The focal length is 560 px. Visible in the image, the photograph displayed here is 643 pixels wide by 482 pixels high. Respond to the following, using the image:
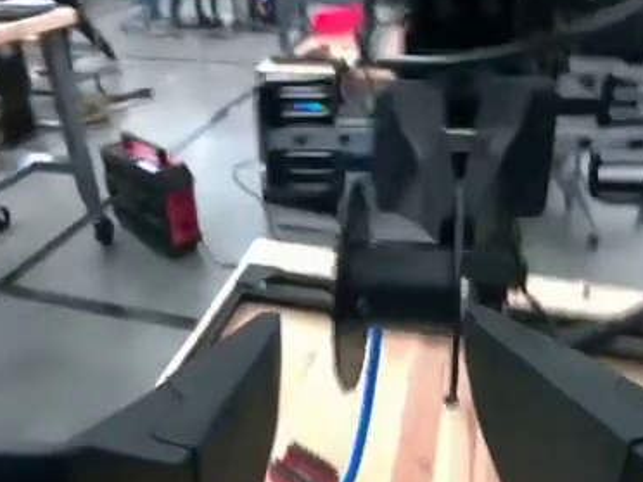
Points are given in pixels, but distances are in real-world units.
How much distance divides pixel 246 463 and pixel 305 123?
0.687 feet

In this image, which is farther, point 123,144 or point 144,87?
point 144,87

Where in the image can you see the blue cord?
(369, 389)

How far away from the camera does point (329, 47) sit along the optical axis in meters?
2.466

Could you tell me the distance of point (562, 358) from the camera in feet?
0.260

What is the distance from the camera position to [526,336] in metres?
0.089

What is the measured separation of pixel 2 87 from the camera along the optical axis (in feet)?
11.207

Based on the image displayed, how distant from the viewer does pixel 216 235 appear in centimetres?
261.5

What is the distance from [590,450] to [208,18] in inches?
259.45

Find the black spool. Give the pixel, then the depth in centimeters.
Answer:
(407,287), 17.9 centimeters

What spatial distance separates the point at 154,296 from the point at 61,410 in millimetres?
601

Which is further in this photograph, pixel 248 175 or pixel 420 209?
pixel 248 175

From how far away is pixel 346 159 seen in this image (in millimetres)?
265

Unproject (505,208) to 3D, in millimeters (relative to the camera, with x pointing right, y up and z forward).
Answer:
(72, 13, 219)

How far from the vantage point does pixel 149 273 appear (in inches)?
92.55

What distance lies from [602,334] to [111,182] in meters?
2.283

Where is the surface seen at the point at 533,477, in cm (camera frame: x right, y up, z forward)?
(3.0, -3.3, 7.9)

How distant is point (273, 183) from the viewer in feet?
0.921

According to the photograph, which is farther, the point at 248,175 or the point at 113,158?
the point at 248,175
